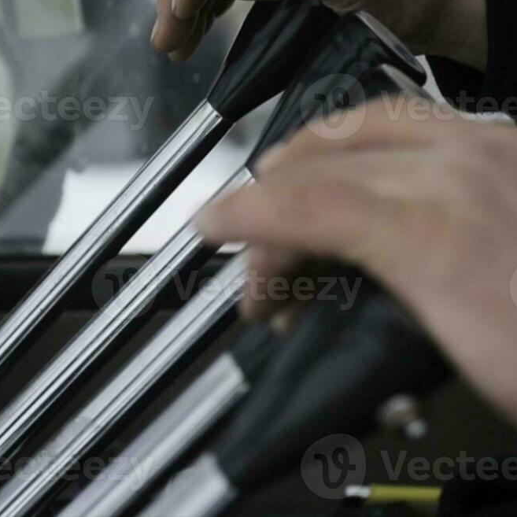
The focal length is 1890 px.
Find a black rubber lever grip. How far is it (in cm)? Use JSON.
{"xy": [326, 385], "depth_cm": 71.4}
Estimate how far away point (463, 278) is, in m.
0.72
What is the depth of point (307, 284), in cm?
76.8
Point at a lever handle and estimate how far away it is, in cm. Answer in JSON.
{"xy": [342, 78], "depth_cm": 86.6}
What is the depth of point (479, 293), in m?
0.72
